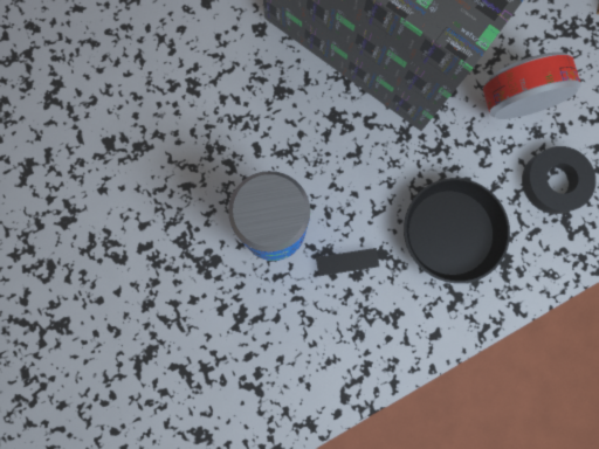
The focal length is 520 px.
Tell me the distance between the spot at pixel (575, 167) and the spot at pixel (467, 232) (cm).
12.8 cm.
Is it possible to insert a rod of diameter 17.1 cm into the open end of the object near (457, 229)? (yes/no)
No.
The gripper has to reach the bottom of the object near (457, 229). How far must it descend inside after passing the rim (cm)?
2.1 cm.
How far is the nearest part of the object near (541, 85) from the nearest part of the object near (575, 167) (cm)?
4.1 cm.
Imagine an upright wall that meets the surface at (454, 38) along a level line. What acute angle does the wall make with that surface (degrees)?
90 degrees.
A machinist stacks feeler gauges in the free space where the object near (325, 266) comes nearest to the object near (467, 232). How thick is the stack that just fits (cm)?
3.0 cm.
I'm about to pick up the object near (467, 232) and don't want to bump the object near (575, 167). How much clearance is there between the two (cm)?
3.9 cm.
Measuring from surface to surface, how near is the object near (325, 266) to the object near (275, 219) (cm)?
1.9 cm.
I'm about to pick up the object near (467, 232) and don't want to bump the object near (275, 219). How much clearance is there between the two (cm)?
9.6 cm.
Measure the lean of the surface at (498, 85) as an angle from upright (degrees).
23 degrees.
